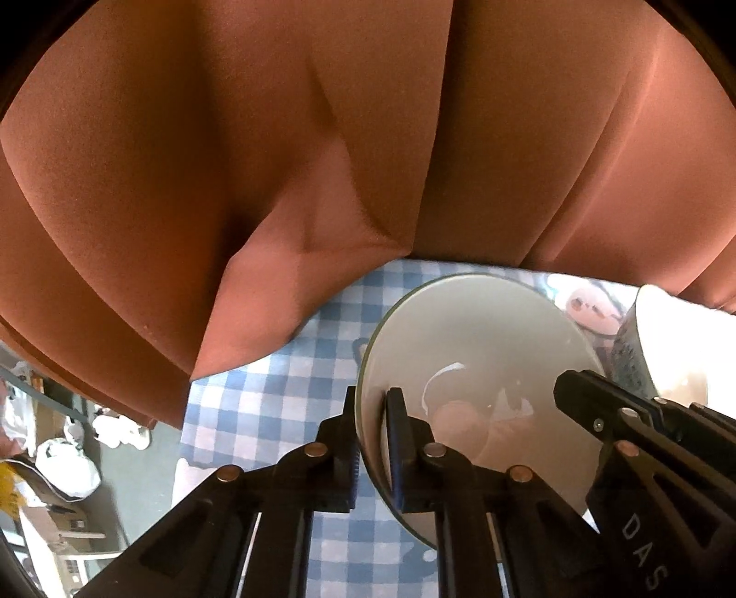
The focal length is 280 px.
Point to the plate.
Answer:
(479, 350)

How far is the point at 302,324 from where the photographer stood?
0.636ft

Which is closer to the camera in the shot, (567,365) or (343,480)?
(343,480)

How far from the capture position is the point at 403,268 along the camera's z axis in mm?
233

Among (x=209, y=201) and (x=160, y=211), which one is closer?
(x=160, y=211)

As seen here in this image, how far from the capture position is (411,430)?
86mm

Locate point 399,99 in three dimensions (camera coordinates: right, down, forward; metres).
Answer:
(0.013, -0.099, 0.097)

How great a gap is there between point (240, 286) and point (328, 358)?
0.263 ft

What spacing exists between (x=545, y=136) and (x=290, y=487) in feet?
0.688

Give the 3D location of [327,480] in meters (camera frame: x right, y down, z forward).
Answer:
(-0.012, 0.043, 0.067)

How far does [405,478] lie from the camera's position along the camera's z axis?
0.066m

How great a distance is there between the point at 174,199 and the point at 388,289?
0.194 metres

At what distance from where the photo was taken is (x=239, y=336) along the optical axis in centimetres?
18.0

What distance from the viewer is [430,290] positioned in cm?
13.4

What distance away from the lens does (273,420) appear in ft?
0.551

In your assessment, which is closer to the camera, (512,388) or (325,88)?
(325,88)

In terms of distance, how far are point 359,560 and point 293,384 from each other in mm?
124

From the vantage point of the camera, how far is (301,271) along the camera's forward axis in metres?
0.172
